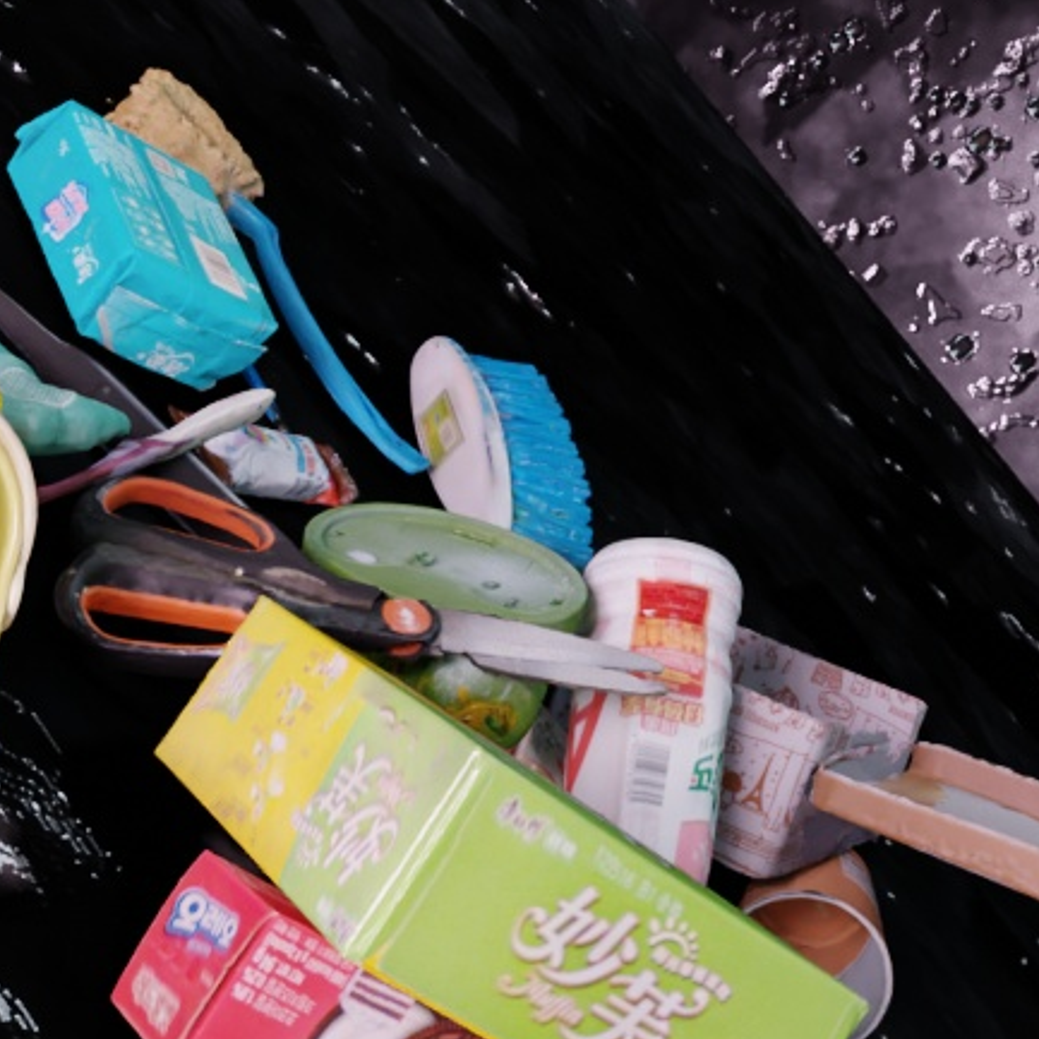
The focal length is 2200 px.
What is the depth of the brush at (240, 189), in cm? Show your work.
Opposite edges: (128, 92), (426, 466)
Real size parallel to the image plane ≈ 24.3 cm
Size in pixels = √((426 - 128)² + (466 - 92)²) = 478 px
Distance = focal length × real size / size in pixels = 2200 × 24.3 / 478 = 111.8 cm
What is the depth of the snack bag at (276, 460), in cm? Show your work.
Opposite edges: (195, 453), (348, 472)
Real size parallel to the image plane ≈ 6.8 cm
Size in pixels = √((348 - 195)² + (472 - 453)²) = 154 px
Distance = focal length × real size / size in pixels = 2200 × 6.8 / 154 = 97.1 cm
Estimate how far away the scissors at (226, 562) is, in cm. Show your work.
Opposite edges: (101, 488), (658, 693)
Real size parallel to the image plane ≈ 21.9 cm
Size in pixels = √((658 - 101)² + (693 - 488)²) = 594 px
Distance = focal length × real size / size in pixels = 2200 × 21.9 / 594 = 81.1 cm
